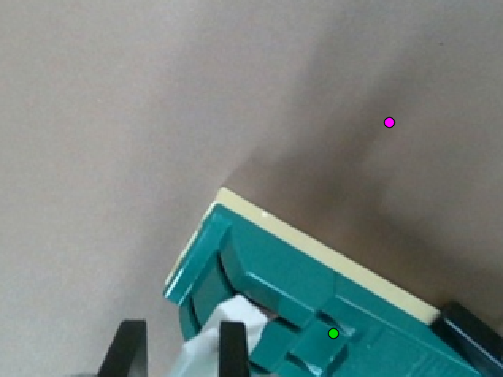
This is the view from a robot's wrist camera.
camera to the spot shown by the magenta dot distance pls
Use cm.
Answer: 20.5 cm
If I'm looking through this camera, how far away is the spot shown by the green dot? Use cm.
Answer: 20.1 cm
